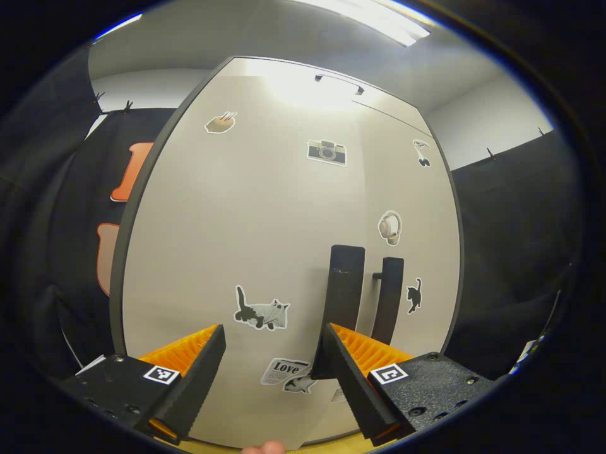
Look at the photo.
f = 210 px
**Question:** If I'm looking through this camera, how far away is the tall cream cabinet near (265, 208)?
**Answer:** Roughly 208 millimetres

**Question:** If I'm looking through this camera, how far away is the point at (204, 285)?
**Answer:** Roughly 169 millimetres

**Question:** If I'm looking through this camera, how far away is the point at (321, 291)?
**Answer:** Roughly 198 millimetres

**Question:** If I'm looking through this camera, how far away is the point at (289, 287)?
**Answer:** Roughly 191 millimetres

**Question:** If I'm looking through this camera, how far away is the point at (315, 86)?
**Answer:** Roughly 314 millimetres

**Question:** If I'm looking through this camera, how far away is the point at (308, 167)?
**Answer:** Roughly 238 millimetres

